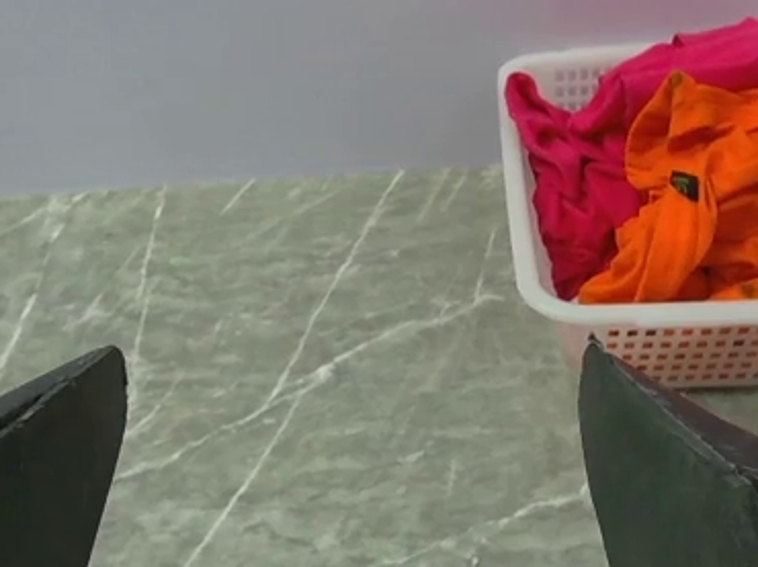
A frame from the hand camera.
Q1. Is the basket at pixel x=730, y=332 less than 50 centimeters away from the gripper tips or not? Return JSON.
A1. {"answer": true}

